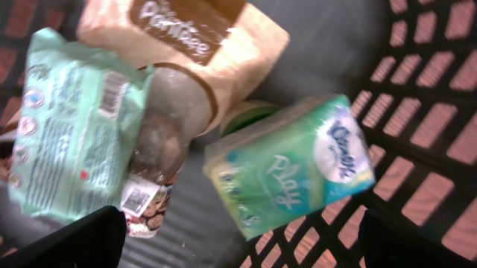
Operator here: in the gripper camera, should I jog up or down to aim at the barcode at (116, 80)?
Up

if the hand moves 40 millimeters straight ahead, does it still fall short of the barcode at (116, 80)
Yes

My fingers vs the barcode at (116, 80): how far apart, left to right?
76 millimeters to the left

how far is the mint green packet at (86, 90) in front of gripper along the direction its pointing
Approximately 77 millimeters

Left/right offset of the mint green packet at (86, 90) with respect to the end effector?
95 millimeters to the left

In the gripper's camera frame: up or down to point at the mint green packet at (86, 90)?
Up

